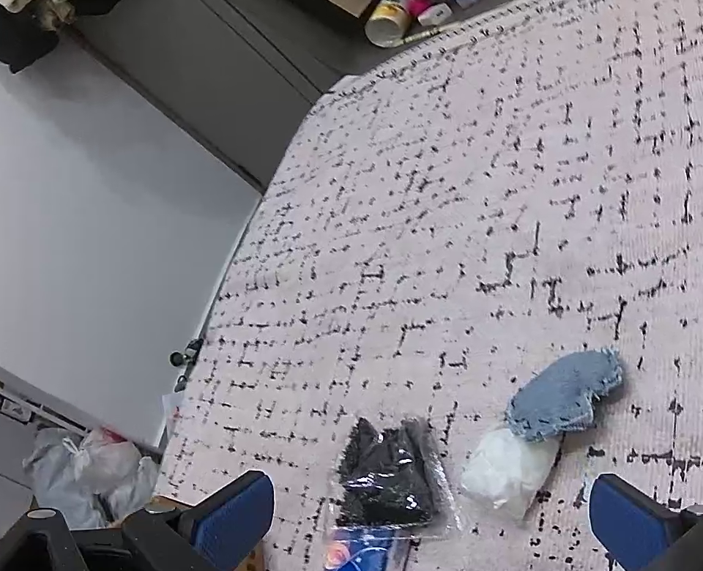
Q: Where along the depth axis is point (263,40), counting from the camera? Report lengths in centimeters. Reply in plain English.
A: Point (263,40) lies at roughly 129.1 centimeters from the camera.
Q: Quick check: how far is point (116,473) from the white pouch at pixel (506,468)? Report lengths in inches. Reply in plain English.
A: The distance from point (116,473) to the white pouch at pixel (506,468) is 54.0 inches.
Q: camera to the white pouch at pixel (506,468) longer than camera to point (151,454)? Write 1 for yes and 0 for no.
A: 0
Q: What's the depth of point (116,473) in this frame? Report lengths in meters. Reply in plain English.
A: The depth of point (116,473) is 1.321 meters.
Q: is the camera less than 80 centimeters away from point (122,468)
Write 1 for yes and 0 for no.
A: 0
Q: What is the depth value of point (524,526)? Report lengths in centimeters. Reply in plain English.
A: From the viewpoint of this photo, point (524,526) is 22.6 centimeters away.
